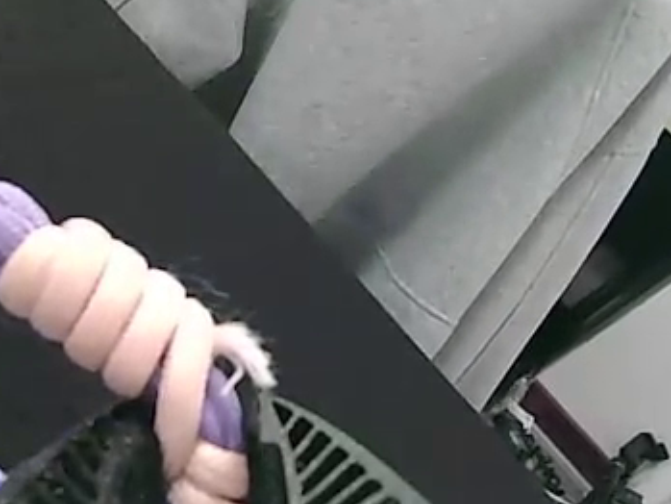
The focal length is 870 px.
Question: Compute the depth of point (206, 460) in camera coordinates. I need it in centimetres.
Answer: 12.3 cm

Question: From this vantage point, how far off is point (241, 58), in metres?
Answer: 0.787 m

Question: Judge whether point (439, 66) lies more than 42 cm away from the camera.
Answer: yes

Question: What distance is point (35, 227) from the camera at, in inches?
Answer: 5.0 in

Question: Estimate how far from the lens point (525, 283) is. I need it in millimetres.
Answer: 805 mm

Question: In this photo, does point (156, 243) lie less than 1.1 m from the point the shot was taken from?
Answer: yes

